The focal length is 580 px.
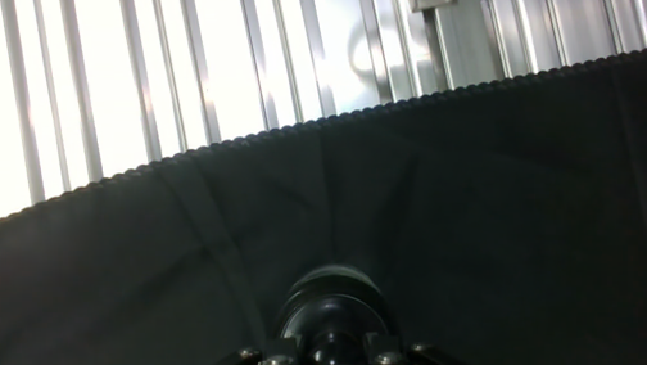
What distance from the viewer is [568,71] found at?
382 millimetres

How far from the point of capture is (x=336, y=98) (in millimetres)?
386

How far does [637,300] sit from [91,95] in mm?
380

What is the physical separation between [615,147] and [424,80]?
5.25 inches

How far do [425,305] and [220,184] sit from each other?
0.506ft

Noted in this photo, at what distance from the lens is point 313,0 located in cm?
39.2

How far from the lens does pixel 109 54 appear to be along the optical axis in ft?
1.284

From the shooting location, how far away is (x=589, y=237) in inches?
14.72

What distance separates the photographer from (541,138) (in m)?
0.379

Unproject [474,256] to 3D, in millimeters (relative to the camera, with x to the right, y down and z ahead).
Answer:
(98, 48, 375)

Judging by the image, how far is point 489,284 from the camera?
373 mm

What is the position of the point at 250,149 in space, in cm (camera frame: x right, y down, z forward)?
(-4.7, -2.1, 38.0)

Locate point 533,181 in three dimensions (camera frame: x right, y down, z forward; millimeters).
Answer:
(138, 0, 377)

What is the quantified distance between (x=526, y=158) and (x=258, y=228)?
0.595 feet

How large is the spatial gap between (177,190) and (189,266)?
0.049 metres

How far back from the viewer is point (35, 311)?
0.374 m

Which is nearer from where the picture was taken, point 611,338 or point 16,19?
point 611,338

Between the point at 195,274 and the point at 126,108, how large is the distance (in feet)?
0.388

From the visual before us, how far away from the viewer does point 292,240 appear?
1.231ft
